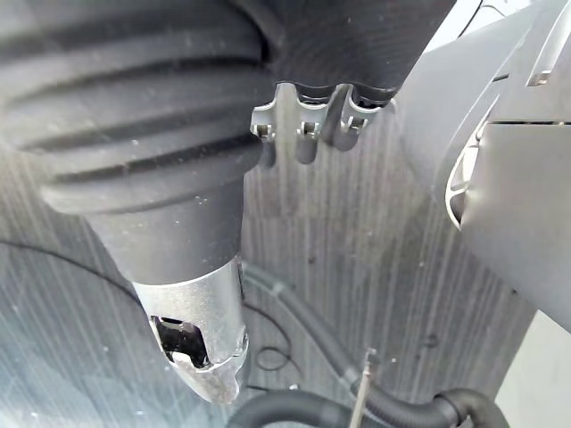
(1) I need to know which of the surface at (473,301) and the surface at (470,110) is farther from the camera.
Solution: The surface at (473,301) is further away.
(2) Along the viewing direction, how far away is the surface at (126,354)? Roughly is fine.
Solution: It's roughly 948mm from the lens.
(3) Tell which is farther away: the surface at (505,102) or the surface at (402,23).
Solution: Farther: the surface at (505,102)
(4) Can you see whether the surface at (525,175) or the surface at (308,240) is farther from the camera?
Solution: The surface at (308,240) is more distant.
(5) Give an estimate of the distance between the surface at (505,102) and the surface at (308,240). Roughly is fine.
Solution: Best guess: 586mm.
